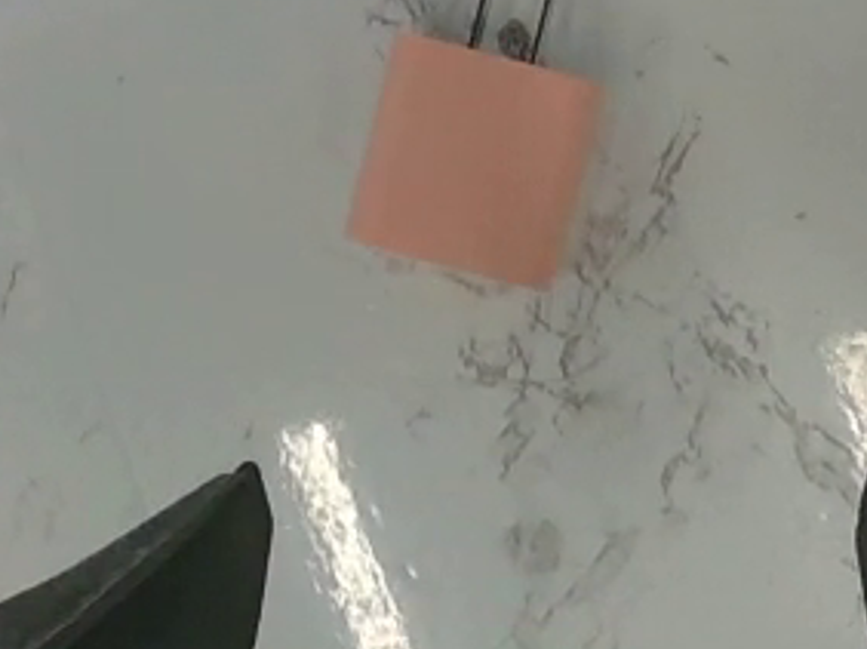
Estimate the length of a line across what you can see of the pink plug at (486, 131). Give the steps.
True size ≈ 4.1 cm
Endpoints: (379, 103), (587, 158)
Size in the image = √((587 − 379)² + (158 − 103)²) = 215 px
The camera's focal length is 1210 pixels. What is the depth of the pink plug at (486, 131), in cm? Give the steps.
Depth = focal length × true size / size in the image = 1210 × 4.1 / 215 = 23.1 cm
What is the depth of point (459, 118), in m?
0.229
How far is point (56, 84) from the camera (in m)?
0.260
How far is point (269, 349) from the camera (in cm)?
26.2
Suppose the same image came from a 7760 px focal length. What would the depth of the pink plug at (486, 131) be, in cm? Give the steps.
Depth = focal length × true size / size in the image = 7760 × 4.1 / 215 = 148.0 cm
